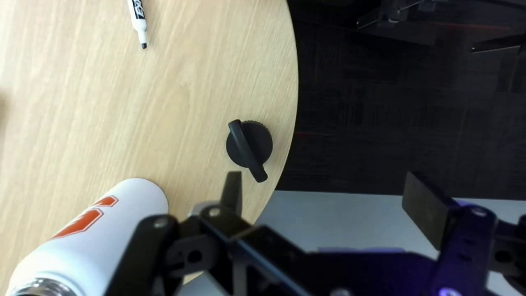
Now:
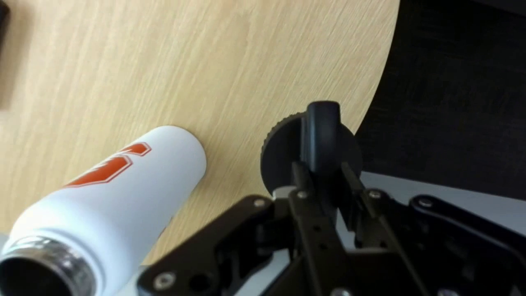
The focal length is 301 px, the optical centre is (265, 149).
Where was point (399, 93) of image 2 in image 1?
[342, 118]
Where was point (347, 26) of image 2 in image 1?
[263, 86]
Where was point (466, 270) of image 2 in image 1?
on the gripper
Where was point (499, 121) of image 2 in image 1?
[429, 132]
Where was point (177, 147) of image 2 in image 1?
[141, 195]
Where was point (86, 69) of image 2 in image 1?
[57, 141]
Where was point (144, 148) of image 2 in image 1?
[113, 200]
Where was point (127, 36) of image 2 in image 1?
[91, 111]
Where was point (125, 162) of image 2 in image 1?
[98, 213]
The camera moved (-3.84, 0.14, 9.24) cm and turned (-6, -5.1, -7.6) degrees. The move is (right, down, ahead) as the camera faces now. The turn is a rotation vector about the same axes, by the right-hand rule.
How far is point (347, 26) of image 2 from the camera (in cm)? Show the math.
Match in image 1: (263, 86)
Lens distortion: small
Without the rotation = (263, 86) rotated by (6, 5.1, 7.6) degrees = (301, 54)
Disparity in x = 301 - 347 = -46 px
Pixels from centre = 301 - 265 = 36 px
Depth = (focal length * move right - pixels from centre * move ahead) / disparity = (301 * (-3.84) - 36 * 9.24) / (-46) = (-1155.84 - 332.64) / (-46) = -1488.48 / (-46) = 32.4 cm
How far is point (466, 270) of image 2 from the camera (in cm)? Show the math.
Match in image 1: it moves with the camera, so can't triangulate
Depth: about 10.4 cm
